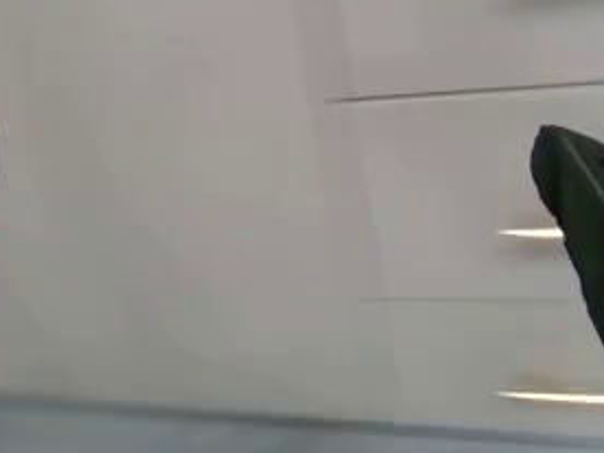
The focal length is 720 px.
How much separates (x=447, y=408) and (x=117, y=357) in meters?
0.363

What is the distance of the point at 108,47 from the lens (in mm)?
517

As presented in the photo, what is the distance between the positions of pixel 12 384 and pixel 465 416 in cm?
53.3

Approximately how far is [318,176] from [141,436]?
52.9 centimetres

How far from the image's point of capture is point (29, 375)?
0.857 meters

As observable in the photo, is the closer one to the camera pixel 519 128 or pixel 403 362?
pixel 519 128

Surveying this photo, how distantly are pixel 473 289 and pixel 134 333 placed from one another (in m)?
0.353

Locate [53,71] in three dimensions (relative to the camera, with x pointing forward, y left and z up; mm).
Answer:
(536, 194, 121)

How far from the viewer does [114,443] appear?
3.107ft

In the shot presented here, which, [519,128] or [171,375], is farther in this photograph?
[171,375]

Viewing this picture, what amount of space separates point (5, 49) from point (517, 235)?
43.7cm

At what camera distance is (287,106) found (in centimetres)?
54.3

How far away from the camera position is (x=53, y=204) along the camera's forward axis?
2.116 ft

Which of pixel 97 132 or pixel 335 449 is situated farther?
pixel 335 449

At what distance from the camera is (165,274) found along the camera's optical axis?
0.699 metres

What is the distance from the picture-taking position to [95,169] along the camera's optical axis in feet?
1.996

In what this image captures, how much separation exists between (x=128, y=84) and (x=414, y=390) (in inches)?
17.58

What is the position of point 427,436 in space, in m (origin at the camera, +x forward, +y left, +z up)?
(0.902, -0.146, -0.248)

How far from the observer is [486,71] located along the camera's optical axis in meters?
0.505

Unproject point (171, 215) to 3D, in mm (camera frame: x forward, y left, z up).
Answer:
(639, 118, 10)

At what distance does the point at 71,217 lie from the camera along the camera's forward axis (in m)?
0.655
